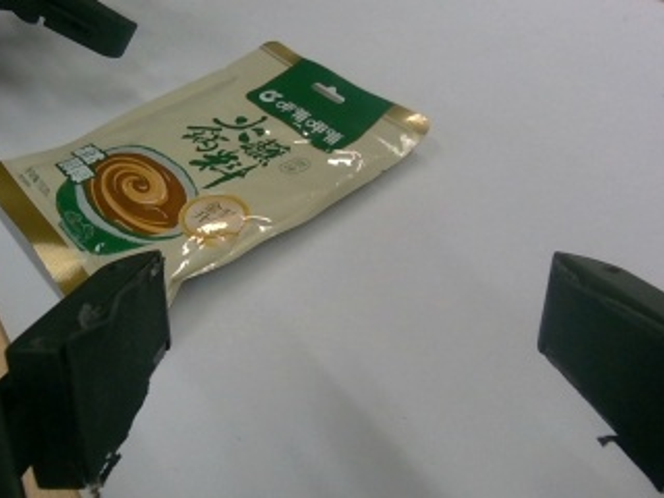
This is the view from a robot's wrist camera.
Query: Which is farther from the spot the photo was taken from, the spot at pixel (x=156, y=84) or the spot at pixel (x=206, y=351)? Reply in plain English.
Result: Measured from the camera, the farther of the spot at pixel (x=156, y=84) and the spot at pixel (x=206, y=351) is the spot at pixel (x=156, y=84).
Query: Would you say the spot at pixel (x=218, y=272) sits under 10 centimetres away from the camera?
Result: no
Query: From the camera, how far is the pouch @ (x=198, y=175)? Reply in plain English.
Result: In camera coordinates, the pouch @ (x=198, y=175) has a depth of 20.9 centimetres.
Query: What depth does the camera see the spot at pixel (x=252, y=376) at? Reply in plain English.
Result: The spot at pixel (x=252, y=376) appears at a camera distance of 16.6 centimetres.
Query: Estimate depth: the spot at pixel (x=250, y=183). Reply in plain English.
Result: From the viewpoint of this photo, the spot at pixel (x=250, y=183) is 21.0 centimetres away.
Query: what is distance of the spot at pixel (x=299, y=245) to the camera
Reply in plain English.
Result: The depth of the spot at pixel (x=299, y=245) is 20.2 centimetres.
